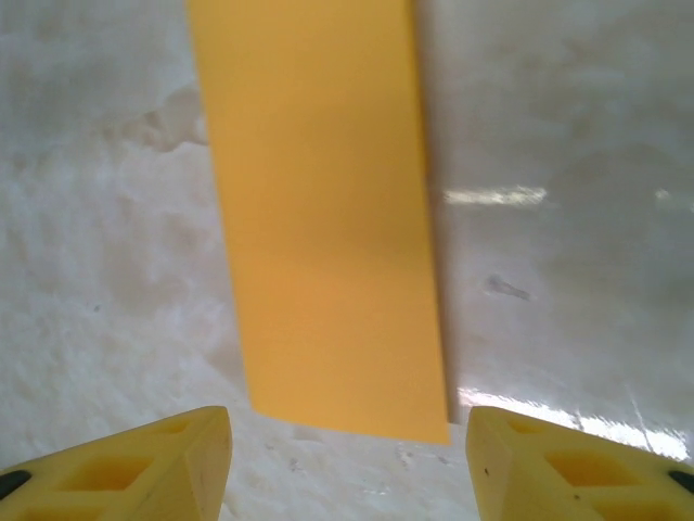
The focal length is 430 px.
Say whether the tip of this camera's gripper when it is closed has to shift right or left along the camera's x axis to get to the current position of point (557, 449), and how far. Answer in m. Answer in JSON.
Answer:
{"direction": "right", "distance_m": 0.034}

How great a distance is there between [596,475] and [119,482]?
8.0cm

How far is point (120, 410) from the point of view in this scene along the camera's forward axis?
0.26 meters

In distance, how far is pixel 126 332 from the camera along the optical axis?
240 mm

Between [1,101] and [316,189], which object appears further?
[1,101]

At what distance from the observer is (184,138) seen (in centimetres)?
19.6

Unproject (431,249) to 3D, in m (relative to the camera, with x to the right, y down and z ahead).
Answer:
(0.029, -0.006, 0.148)

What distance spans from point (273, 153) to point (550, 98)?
102 mm

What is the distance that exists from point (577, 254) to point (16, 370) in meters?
0.37

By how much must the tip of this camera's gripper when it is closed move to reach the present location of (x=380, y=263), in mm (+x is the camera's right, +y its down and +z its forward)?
(11, -36, 64)

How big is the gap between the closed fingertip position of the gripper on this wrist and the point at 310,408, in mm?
95

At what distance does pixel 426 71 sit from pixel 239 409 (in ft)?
0.55

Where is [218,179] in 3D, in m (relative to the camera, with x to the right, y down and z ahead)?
(-0.057, -0.038, 0.189)

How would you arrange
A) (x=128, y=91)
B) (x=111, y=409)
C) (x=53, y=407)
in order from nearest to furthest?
(x=128, y=91) → (x=111, y=409) → (x=53, y=407)

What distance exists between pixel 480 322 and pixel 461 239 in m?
0.03

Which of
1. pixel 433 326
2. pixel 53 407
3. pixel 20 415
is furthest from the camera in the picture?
pixel 20 415

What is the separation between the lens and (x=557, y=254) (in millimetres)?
129

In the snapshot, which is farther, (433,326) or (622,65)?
(433,326)

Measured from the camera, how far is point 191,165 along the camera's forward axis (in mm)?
196

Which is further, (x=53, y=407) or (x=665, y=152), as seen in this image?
(x=53, y=407)

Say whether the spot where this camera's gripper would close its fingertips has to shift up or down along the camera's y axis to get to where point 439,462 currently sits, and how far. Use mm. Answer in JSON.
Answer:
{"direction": "down", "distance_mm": 38}

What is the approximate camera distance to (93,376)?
0.26 metres

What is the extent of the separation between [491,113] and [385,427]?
0.12 meters

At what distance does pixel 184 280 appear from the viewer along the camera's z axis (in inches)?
8.27

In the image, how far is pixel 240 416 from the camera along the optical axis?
20.5cm

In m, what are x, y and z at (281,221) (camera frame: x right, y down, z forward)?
(-0.027, -0.018, 0.176)

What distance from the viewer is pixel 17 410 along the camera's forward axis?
0.32m
